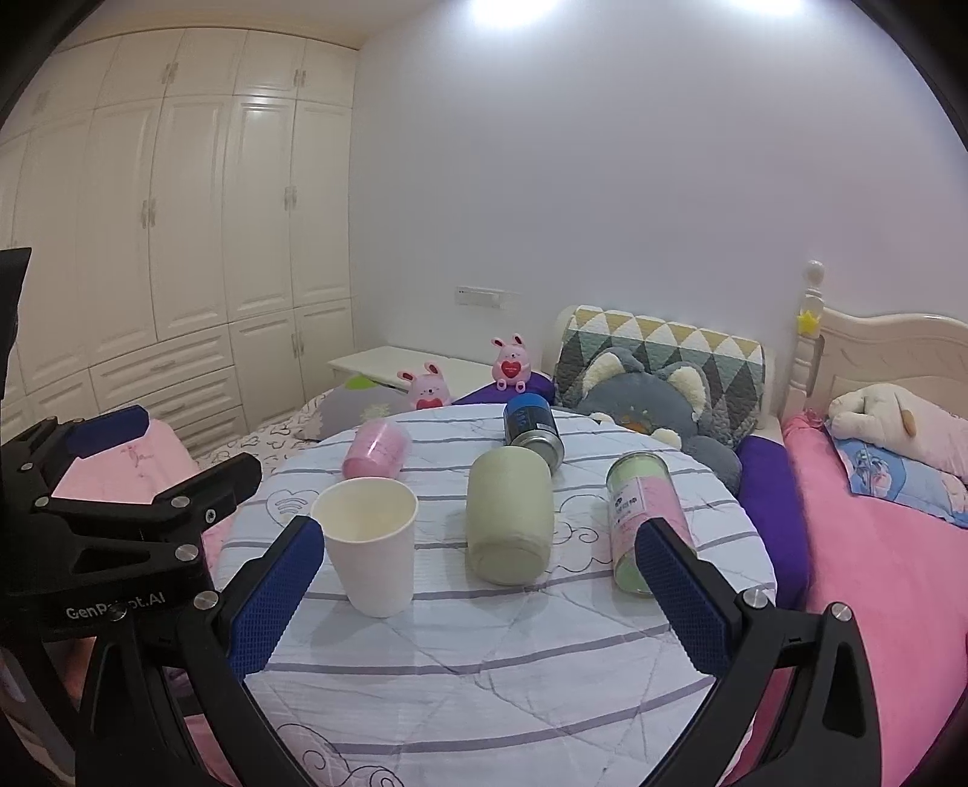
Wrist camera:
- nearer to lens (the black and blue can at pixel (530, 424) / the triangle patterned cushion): the black and blue can
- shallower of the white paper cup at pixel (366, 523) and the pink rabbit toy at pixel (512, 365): the white paper cup
